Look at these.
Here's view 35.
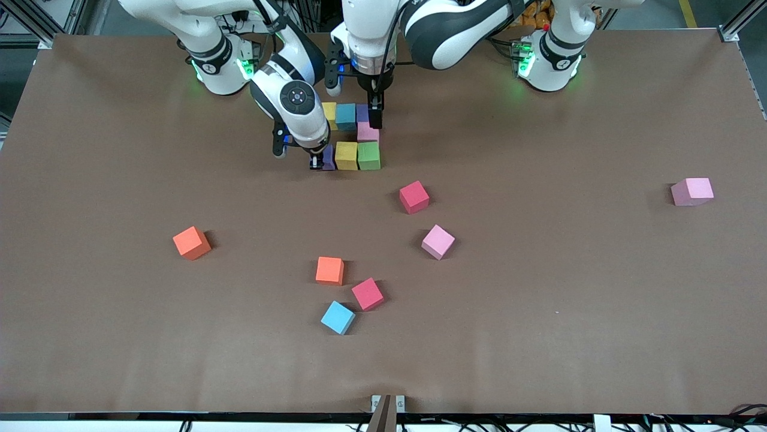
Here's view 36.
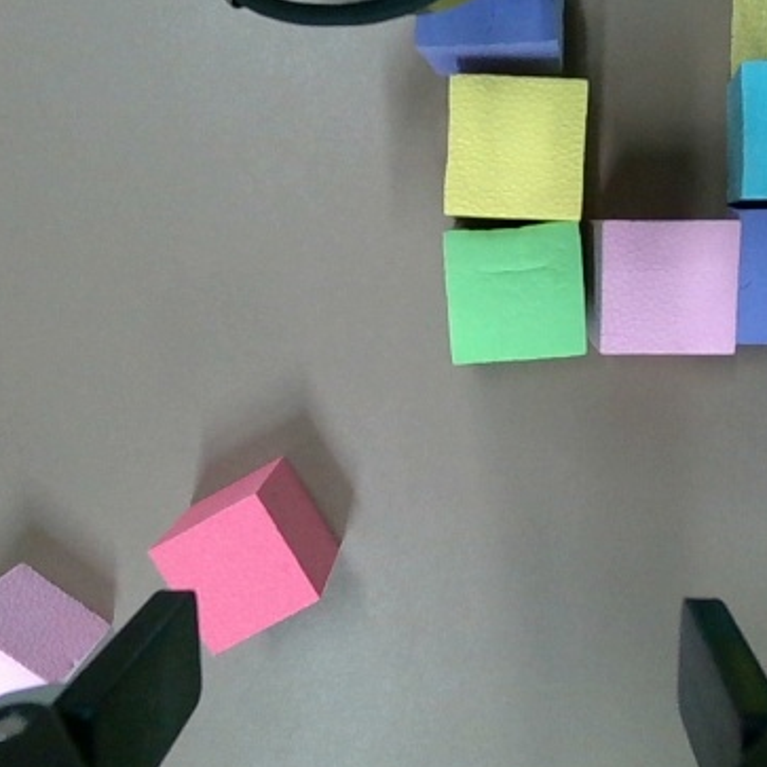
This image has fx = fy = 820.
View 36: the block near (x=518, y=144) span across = 0.058 m
